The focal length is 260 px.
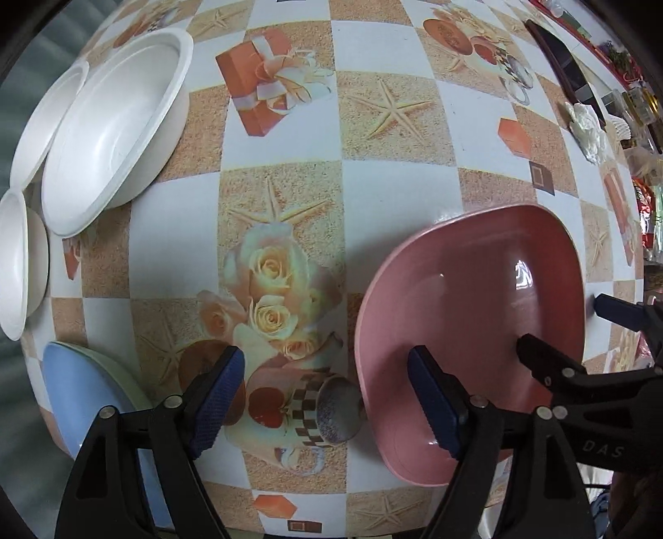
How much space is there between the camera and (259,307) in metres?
0.11

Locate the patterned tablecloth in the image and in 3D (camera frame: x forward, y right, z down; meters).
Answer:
(286, 173), at (0.105, -0.017, -0.048)

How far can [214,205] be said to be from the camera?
10.6 centimetres

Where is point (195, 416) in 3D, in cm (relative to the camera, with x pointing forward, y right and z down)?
(6.4, -4.1, 4.2)

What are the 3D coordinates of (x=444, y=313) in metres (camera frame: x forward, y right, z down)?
(0.111, 0.056, 0.015)

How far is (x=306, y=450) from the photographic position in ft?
0.35

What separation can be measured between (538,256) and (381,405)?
0.11m

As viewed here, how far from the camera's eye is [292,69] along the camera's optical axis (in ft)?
0.34

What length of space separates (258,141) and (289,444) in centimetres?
14.8

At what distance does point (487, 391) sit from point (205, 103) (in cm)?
22.4

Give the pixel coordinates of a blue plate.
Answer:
[82, 394]

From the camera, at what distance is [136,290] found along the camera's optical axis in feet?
0.35

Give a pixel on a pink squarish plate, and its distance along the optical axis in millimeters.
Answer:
(476,315), 111 millimeters

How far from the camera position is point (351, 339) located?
0.352 ft

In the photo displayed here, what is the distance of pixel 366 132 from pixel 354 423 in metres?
0.14

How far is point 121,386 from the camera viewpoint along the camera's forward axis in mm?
100

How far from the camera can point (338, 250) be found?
0.11 meters
